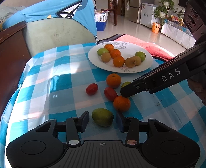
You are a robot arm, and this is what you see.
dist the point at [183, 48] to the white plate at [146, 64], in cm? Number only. 210.2
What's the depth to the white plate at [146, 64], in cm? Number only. 26.0
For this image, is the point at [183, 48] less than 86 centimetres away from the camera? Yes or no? No.
